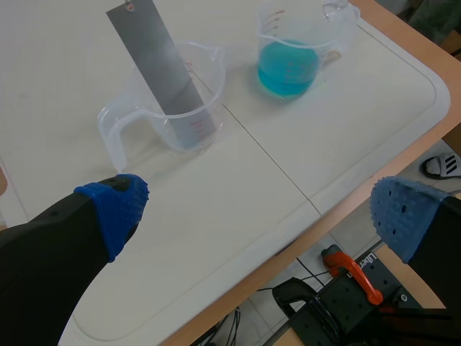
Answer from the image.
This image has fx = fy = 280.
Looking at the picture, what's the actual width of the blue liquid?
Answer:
71 millimetres
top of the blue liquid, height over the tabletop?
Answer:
67 millimetres
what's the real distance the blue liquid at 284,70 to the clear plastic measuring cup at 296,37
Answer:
74 millimetres
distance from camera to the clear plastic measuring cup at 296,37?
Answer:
366 millimetres
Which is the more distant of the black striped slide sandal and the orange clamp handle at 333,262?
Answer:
the black striped slide sandal
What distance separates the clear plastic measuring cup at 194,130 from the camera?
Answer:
296 millimetres
